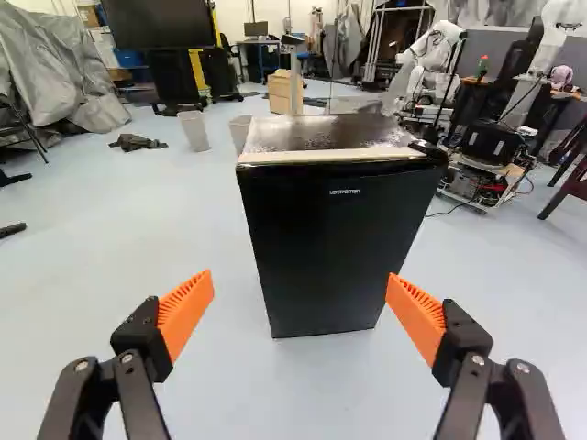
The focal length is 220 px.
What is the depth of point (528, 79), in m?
1.319
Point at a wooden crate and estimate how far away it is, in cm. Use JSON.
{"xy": [282, 94], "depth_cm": 351.4}
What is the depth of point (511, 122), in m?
1.511
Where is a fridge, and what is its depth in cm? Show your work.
Pixel: (330, 220)
Endpoints: (249, 229), (423, 217)
Size in the image = √((423 - 249)² + (229 - 217)²) = 174 px
Real size ≈ 45.3 cm
Distance from the camera = focal length · real size / size in the image = 220 · 45.3 / 174 = 57.3 cm
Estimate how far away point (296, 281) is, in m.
0.706
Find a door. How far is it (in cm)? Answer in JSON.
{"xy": [316, 275], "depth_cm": 69.3}
